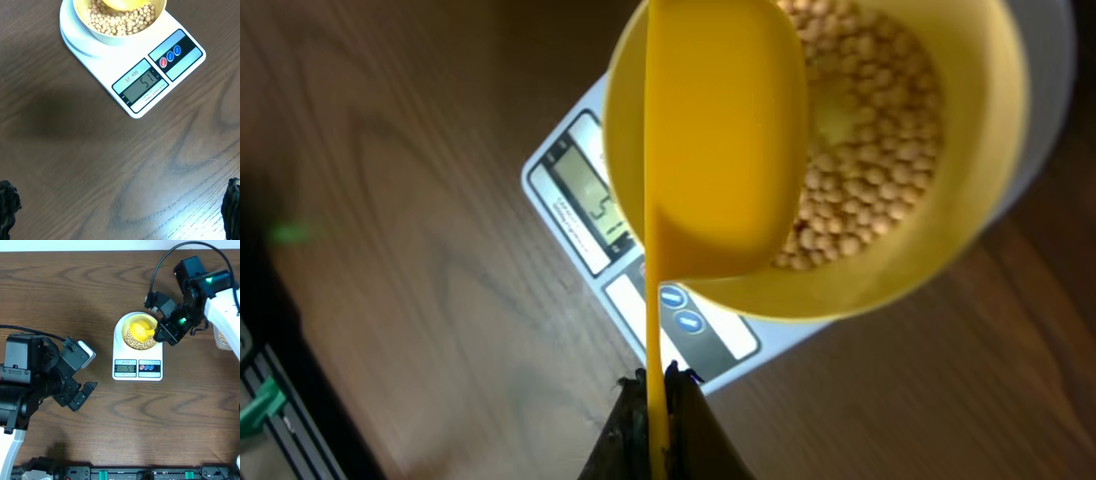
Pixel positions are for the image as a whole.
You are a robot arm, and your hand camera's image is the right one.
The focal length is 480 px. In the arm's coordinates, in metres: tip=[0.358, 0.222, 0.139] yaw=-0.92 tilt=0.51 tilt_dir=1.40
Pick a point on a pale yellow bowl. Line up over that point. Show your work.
Pale yellow bowl: pixel (1007, 133)
Where the gripper would land: (750, 311)
Error right in the image ~ 0.076 m
Error up in the image ~ 0.065 m
Image right, in the arm's axes = (cos(yaw), sin(yaw)) = (cos(-0.92), sin(-0.92)) = (0.606, -0.796)
Image up, in the arm's axes = (-sin(yaw), cos(yaw)) = (0.796, 0.606)
Move = error right * image right + error up * image up = 0.076 * (0.606, -0.796) + 0.065 * (0.796, 0.606) = (0.098, -0.021) m
Target = tip + move = (0.358, 0.222) + (0.098, -0.021) = (0.456, 0.201) m
Length of the move = sqrt(0.098**2 + (-0.021)**2) = 0.100 m
Already lined up (within 0.02 m)? 0.100 >= 0.02, so no
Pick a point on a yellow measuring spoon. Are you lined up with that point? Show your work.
Yellow measuring spoon: pixel (719, 133)
Where the gripper would land: (750, 311)
Error right in the image ~ 0.010 m, after correcting for the viewing angle (in raw pixels, the point is left of the landing spot)
Error up in the image ~ 0.059 m
Image right, in the arm's axes = (cos(yaw), sin(yaw)) = (cos(-0.92), sin(-0.92)) = (0.606, -0.796)
Image up, in the arm's axes = (-sin(yaw), cos(yaw)) = (0.796, 0.606)
Move = error right * image right + error up * image up = 0.010 * (0.606, -0.796) + 0.059 * (0.796, 0.606) = (0.053, 0.028) m
Target = tip + move = (0.358, 0.222) + (0.053, 0.028) = (0.411, 0.250) m
Length of the move = sqrt(0.053**2 + 0.028**2) = 0.060 m
Lined up (within 0.02 m)? 0.060 >= 0.02, so no
